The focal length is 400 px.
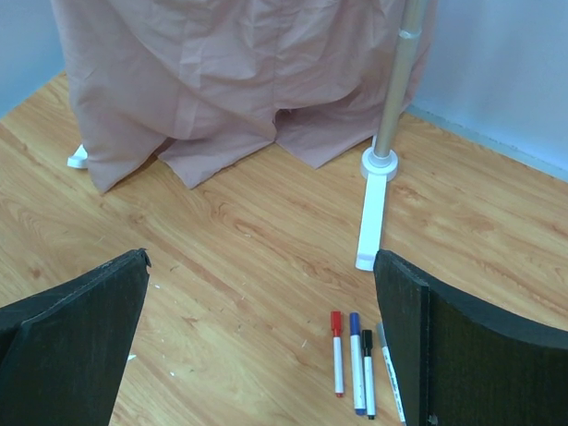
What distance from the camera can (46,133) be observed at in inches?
29.30

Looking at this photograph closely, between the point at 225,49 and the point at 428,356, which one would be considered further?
the point at 225,49

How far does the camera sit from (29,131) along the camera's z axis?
749 mm

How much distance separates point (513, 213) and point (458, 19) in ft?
0.96

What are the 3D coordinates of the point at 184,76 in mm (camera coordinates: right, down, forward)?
(-131, -179, 516)

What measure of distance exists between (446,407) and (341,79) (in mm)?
522

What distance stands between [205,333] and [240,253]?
0.12m

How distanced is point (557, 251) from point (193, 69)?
0.56 m

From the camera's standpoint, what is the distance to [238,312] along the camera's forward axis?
1.807 ft

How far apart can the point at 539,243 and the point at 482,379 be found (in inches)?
23.56

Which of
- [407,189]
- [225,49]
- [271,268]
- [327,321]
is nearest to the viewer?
[225,49]

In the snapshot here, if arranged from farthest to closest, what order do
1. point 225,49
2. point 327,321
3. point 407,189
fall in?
point 407,189, point 327,321, point 225,49

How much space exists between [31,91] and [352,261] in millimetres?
774

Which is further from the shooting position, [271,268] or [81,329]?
[271,268]

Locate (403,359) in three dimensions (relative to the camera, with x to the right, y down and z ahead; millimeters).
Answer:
(35, 43, 118)

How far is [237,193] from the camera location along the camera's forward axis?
64.7cm

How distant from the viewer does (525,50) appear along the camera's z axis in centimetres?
53.6

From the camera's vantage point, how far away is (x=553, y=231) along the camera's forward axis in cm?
57.9

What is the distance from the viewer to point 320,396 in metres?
0.49

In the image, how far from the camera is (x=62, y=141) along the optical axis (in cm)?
73.0

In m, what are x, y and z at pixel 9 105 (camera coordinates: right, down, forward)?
(-0.582, -0.227, 0.821)

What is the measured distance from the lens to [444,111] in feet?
2.27

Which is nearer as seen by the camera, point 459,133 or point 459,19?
point 459,19
